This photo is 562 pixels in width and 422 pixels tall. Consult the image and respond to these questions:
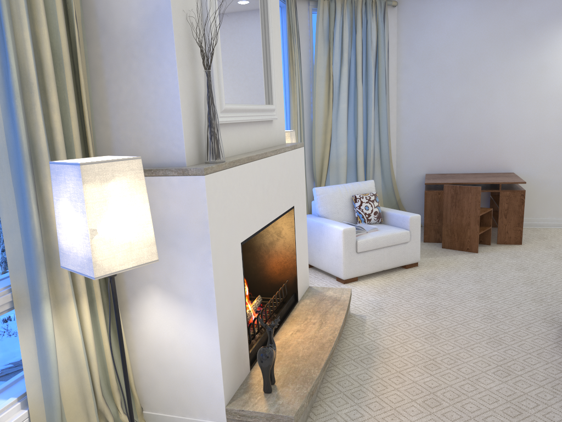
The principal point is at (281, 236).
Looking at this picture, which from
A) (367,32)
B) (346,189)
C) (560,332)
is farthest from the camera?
(367,32)

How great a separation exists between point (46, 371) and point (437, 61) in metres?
4.88

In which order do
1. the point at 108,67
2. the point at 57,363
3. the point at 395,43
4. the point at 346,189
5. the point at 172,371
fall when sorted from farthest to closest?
1. the point at 395,43
2. the point at 346,189
3. the point at 172,371
4. the point at 108,67
5. the point at 57,363

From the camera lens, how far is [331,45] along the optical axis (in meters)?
4.74

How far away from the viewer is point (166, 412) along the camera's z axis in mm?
2053

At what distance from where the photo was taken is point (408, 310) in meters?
3.25

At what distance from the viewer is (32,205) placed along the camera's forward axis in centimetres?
150

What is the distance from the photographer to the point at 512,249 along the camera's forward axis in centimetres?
451

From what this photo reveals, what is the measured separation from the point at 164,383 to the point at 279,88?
179cm

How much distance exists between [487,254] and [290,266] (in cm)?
230

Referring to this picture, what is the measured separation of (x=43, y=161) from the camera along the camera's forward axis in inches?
60.4

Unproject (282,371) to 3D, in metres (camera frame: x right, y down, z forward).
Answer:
(0.01, 0.61, 2.21)

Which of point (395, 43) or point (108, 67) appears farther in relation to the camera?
point (395, 43)

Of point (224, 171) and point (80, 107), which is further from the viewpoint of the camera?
point (224, 171)

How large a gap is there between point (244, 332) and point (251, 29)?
1.47 metres

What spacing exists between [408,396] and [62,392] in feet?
4.89

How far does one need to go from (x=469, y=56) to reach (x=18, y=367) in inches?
198

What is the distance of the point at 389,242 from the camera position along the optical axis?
3.92m

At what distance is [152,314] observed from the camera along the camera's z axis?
195cm

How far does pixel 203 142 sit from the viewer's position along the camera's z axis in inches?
76.7

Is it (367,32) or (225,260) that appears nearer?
(225,260)

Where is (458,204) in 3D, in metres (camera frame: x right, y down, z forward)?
(1.63, -0.30, 4.46)

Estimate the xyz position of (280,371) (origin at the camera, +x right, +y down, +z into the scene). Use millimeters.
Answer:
(-4, 612, 2214)
